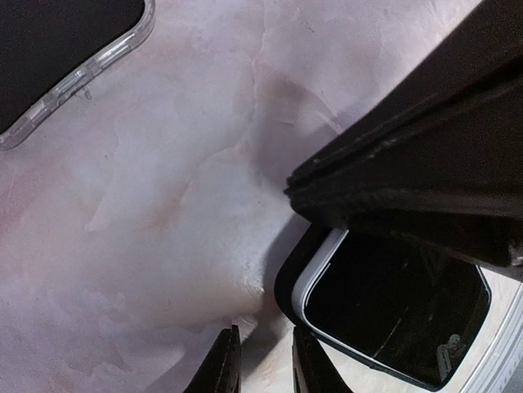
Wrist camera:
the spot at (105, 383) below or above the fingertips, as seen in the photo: below
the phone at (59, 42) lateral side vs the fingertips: left
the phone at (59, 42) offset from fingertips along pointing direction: 0.7 inches
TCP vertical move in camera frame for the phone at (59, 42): up
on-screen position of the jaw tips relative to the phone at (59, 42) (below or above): below
